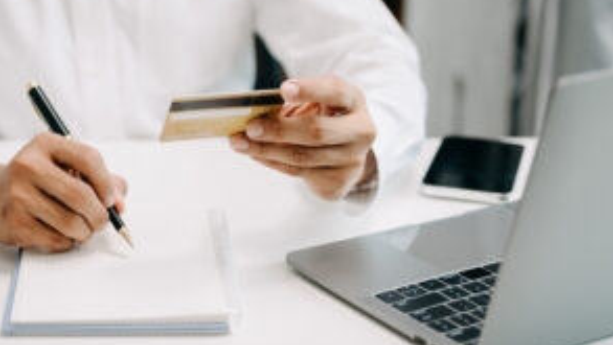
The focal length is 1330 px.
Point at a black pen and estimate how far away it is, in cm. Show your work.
Pixel: (63, 132)
Edges: (30, 82), (132, 247)
Size in the image = √((132 − 30)² + (247 − 82)²) = 194 px
Actual size ≈ 14.3 cm
Depth = focal length × actual size ÷ size in the image = 1330 × 14.3 ÷ 194 = 98.0 cm
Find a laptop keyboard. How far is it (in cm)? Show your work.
Pixel: (448, 302)
Edges: (379, 300), (490, 300)
Size in the image = 490 − 379 = 111 px
Actual size ≈ 6.8 cm
Depth = focal length × actual size ÷ size in the image = 1330 × 6.8 ÷ 111 = 81.5 cm
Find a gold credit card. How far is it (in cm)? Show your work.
Pixel: (216, 113)
Edges: (164, 126), (281, 99)
Size in the image = √((281 − 164)² + (126 − 99)²) = 120 px
Actual size ≈ 7.8 cm
Depth = focal length × actual size ÷ size in the image = 1330 × 7.8 ÷ 120 = 86.5 cm
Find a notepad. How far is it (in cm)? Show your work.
Pixel: (130, 283)
Edges: (9, 304), (231, 266)
Size in the image = √((231 − 9)² + (304 − 266)²) = 225 px
Actual size ≈ 14.5 cm
Depth = focal length × actual size ÷ size in the image = 1330 × 14.5 ÷ 225 = 85.7 cm
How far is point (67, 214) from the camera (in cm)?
90.1
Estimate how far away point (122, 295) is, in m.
0.846
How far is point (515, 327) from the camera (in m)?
0.747
